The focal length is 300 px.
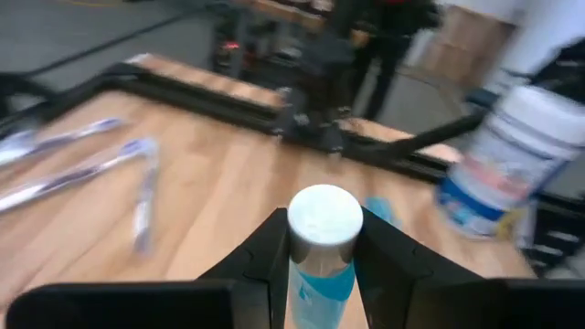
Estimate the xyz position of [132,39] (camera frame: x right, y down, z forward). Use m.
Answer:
(-1.600, -1.259, 2.891)

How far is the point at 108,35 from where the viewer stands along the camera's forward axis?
111.40 inches

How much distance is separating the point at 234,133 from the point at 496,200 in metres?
0.409

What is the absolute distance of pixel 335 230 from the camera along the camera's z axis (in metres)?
0.083

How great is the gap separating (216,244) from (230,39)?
220.9 centimetres

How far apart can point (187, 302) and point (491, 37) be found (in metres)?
5.426

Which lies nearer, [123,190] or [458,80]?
[123,190]

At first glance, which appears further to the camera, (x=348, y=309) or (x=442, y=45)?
(x=442, y=45)

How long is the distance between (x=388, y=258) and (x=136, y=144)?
1.393ft

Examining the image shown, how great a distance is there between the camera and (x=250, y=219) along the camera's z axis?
1.208 ft

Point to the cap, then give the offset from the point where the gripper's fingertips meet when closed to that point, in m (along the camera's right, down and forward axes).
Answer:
(324,215), offset (-0.001, -0.005, -0.023)

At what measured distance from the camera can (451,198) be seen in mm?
447

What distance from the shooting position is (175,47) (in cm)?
299.5

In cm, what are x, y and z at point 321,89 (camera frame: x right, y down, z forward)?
(4.1, -12.1, 45.7)

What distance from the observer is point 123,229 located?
310mm

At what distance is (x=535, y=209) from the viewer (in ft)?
1.802

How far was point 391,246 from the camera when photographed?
7.4cm

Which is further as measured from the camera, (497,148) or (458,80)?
(458,80)
